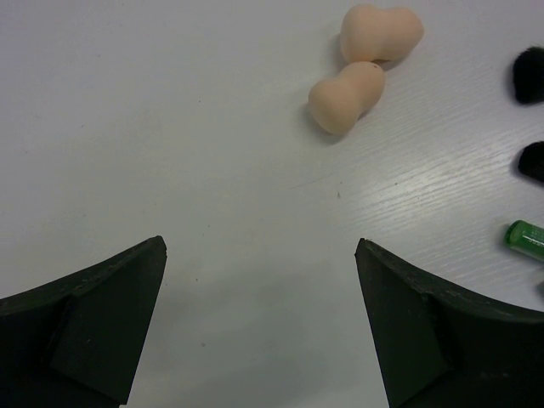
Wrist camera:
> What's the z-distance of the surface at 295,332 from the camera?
236 mm
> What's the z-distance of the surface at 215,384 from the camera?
240 mm
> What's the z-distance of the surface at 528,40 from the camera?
235 mm
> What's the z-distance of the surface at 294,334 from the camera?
236 mm
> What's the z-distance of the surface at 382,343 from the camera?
117 mm
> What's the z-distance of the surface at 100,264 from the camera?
108 mm
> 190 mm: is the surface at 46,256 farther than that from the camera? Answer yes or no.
yes
